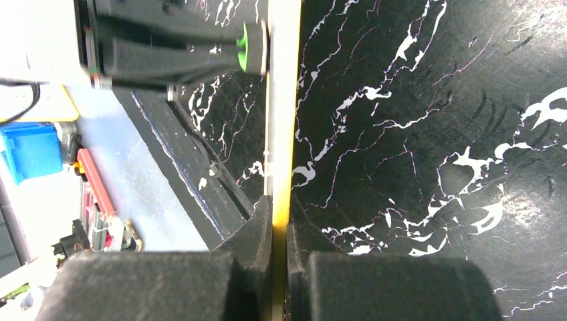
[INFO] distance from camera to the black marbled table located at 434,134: 20 cm
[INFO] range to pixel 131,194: 65 cm
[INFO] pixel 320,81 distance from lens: 25 cm
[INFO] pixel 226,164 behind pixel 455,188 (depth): 18 cm
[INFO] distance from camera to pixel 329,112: 25 cm
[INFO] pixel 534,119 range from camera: 16 cm
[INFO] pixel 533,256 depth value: 18 cm
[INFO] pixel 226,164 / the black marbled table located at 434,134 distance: 25 cm
